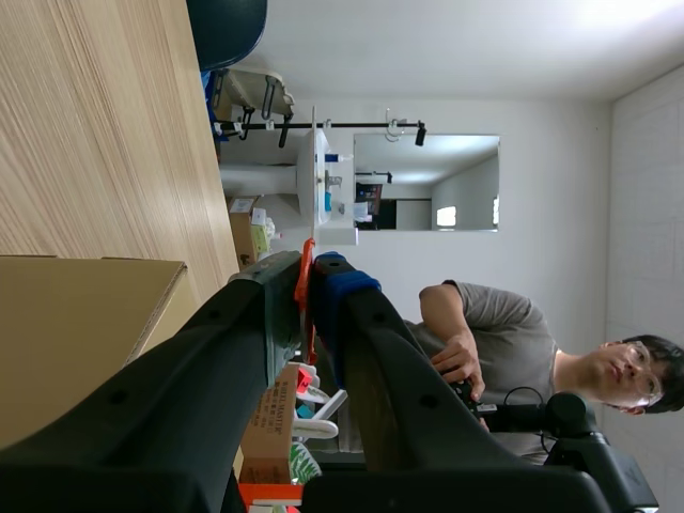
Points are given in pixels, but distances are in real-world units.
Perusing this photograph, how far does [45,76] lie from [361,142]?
244.3 centimetres

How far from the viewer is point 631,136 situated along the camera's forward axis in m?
2.277

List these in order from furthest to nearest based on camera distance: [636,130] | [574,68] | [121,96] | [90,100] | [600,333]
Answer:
[600,333] > [636,130] > [574,68] > [121,96] > [90,100]

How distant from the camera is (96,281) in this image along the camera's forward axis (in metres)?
0.174

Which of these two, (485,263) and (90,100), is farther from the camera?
(485,263)

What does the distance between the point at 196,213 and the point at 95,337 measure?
0.342 metres

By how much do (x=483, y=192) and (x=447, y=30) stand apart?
117.3cm

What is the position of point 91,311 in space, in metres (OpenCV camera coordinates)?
(-0.099, 0.022, 0.160)

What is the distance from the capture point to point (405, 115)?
8.174 feet

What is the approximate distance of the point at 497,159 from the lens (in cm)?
249.7

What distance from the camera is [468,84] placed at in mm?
2236

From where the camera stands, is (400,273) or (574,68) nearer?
(574,68)

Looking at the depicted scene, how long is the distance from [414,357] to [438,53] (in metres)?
2.077

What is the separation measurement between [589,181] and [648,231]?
46.3 cm

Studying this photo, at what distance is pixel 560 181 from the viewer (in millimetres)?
2476

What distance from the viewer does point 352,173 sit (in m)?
2.509

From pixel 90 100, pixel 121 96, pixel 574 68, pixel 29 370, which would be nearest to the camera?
pixel 29 370

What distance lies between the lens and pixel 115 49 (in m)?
0.307

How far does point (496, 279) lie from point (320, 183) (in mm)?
1213

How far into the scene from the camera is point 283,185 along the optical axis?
2336 millimetres

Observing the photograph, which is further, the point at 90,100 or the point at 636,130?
the point at 636,130

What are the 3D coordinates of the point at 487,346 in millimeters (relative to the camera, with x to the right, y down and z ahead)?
(347, 230, 1032)

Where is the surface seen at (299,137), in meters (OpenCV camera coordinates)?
(-0.277, -0.673, 2.404)
